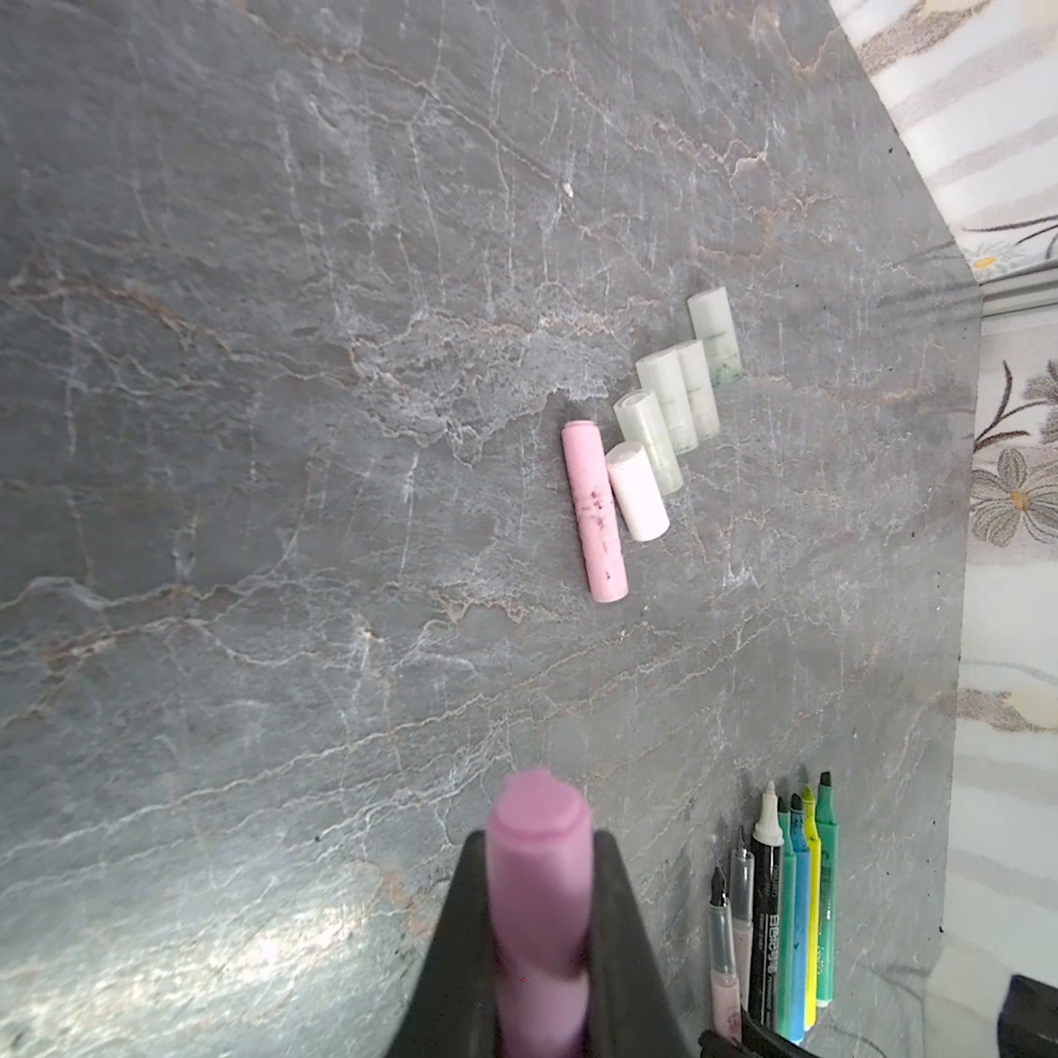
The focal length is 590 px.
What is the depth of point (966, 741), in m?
0.65
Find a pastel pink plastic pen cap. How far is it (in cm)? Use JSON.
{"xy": [539, 839], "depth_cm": 6.4}
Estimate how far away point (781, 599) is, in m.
0.31
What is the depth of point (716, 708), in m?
0.27
